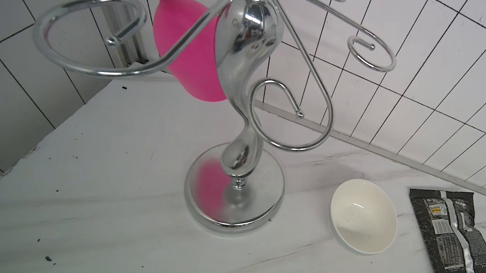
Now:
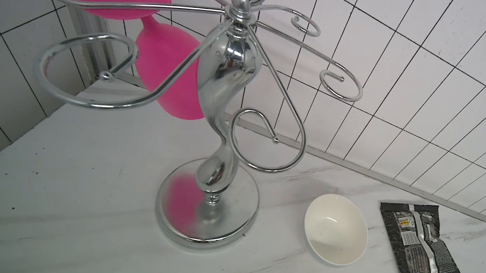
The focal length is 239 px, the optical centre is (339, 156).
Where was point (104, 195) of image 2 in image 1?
[137, 179]
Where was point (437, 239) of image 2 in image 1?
[472, 228]
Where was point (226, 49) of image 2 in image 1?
[243, 16]
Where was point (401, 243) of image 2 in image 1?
[432, 232]
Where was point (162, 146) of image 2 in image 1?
[189, 131]
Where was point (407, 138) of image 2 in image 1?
[439, 120]
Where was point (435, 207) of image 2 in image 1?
[470, 194]
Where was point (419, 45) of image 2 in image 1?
[457, 11]
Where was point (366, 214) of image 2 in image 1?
[395, 201]
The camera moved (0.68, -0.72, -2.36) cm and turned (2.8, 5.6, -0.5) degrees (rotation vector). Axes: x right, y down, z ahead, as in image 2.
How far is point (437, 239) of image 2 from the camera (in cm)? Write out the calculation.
Same point in image 1: (472, 228)
Lens distortion: small, but non-square pixels can throw off triangulation
Estimated depth ≈ 56.3 cm
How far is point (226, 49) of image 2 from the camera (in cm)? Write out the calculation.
Same point in image 1: (243, 16)
Lens distortion: small, but non-square pixels can throw off triangulation
Estimated depth ≈ 20.2 cm
